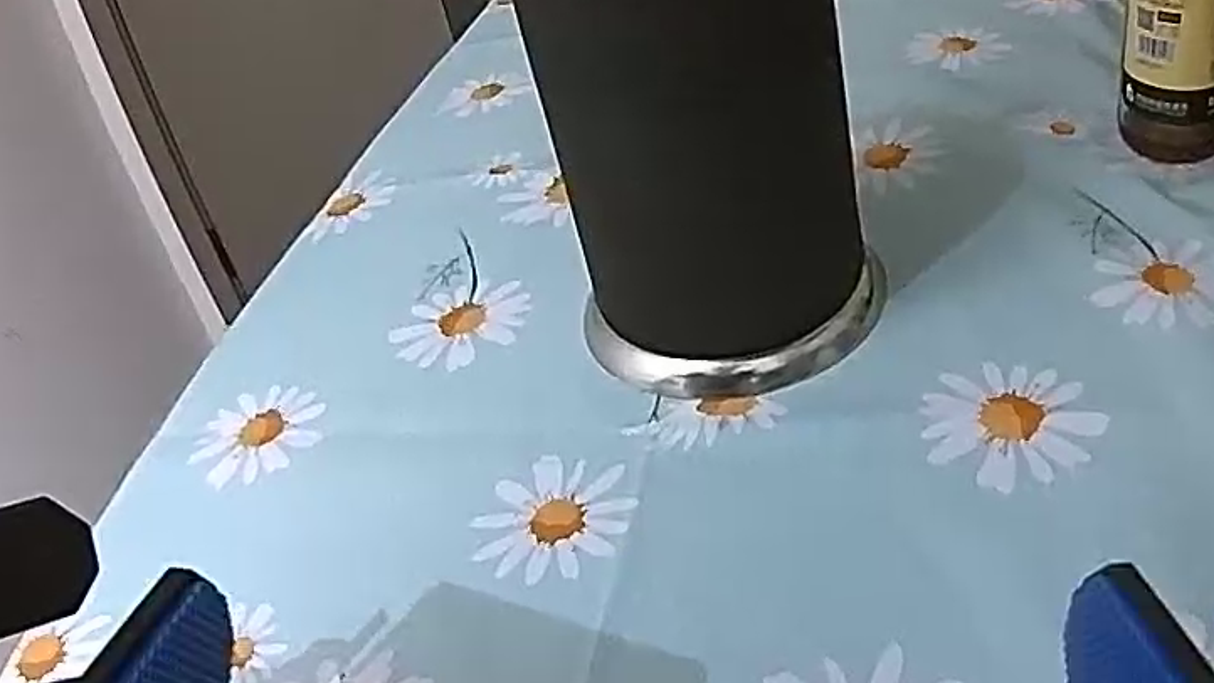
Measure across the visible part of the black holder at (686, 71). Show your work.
Actual size ≈ 9.9 cm
Opposite edges: (557, 155), (847, 115)
Size in pixels = √((847 - 557)² + (155 - 115)²) = 293 px
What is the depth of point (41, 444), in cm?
153.4
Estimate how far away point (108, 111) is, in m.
1.662
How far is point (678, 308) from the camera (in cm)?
36.6
